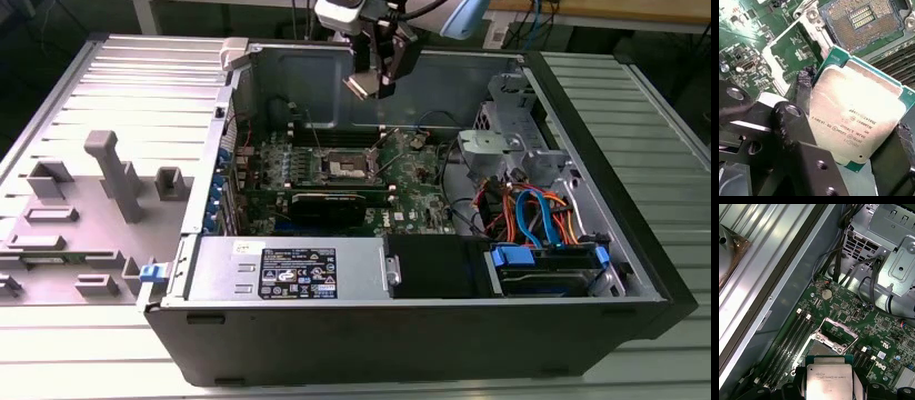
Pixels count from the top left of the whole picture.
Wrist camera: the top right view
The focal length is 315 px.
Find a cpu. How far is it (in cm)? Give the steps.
Pixel: (855, 113)
Opposite edges: (811, 88), (889, 134)
Size in the image = √((889 - 811)² + (134 - 88)²) = 91 px
Real size ≈ 4.2 cm
Distance from the camera = focal length × real size / size in the image = 315 × 4.2 / 91 = 14.5 cm
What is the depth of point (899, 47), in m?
0.286
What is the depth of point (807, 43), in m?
0.286
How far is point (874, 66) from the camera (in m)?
0.294
